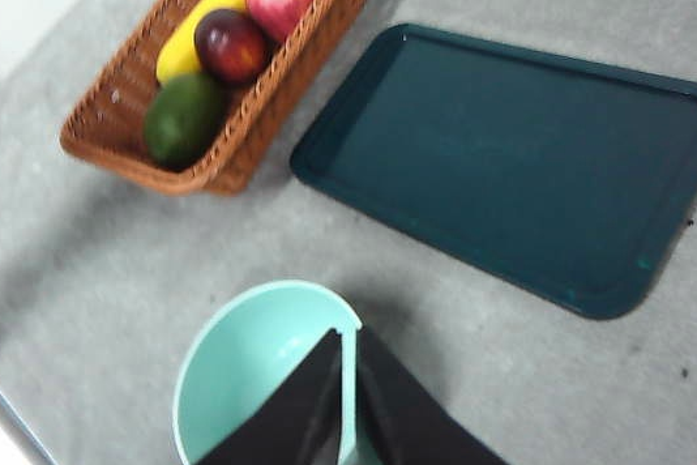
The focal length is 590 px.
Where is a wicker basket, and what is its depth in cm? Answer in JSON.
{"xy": [114, 136], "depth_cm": 53.4}
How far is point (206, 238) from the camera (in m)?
0.465
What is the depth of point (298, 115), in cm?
49.5
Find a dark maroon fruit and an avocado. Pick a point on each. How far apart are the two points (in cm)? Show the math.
Dark maroon fruit: pixel (231, 45), depth ≈ 47.9 cm
Avocado: pixel (184, 118), depth ≈ 46.3 cm
Offset across the image ≈ 7.1 cm
Depth offset = 47.9 - 46.3 = 1.6 cm
Straight-line distance = sqrt(offset across the image^2 + depth offset^2) = sqrt(7.1^2 + 1.6^2) = 7.3 cm
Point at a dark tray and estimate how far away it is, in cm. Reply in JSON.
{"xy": [518, 169], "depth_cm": 38.2}
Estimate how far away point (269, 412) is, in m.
0.087
